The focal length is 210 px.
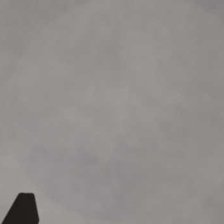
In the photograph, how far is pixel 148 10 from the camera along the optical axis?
0.105 m

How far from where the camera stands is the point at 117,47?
0.110 m

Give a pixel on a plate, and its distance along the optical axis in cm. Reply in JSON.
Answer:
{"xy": [129, 107], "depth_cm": 12.1}

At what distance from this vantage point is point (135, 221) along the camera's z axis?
153 millimetres

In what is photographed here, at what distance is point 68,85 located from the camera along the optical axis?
0.379 feet

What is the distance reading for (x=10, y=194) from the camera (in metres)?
0.134

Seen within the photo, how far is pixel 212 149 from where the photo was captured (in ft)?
0.438

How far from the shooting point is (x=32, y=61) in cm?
11.0

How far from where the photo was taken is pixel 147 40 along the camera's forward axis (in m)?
0.110
